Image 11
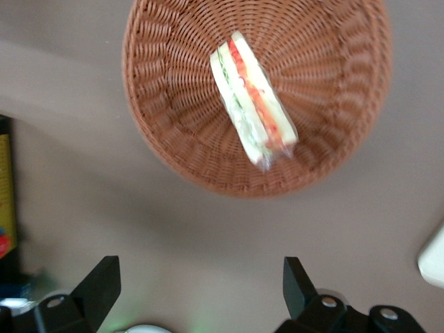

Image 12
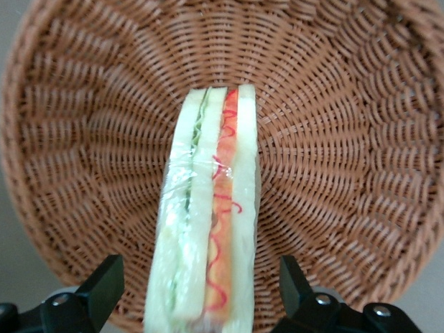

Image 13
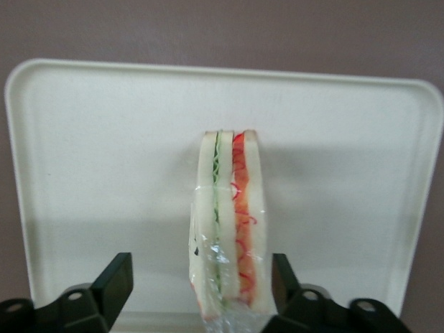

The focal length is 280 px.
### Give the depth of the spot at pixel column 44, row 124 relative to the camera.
approx. 0.245 meters

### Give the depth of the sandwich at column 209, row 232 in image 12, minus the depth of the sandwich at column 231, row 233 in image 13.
-0.063 meters

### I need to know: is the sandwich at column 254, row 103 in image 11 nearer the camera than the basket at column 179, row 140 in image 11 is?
yep

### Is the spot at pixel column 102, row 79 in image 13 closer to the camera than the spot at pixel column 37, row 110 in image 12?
nope

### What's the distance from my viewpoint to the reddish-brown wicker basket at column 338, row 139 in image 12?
approx. 0.208 meters

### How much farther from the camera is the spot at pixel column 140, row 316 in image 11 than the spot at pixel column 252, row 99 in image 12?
0.377 meters

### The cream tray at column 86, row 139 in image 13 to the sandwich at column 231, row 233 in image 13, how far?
approx. 0.155 meters

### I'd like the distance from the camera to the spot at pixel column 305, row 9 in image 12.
approx. 0.188 meters

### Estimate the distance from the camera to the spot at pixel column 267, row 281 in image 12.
approx. 0.227 meters

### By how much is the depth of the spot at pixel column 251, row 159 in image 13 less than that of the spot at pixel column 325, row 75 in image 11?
0.112 meters

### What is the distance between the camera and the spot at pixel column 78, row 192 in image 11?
approx. 0.462 meters

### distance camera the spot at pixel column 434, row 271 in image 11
approx. 0.410 meters

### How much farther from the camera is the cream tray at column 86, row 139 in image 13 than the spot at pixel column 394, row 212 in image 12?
0.055 meters

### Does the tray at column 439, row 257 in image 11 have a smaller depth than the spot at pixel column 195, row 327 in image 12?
nope

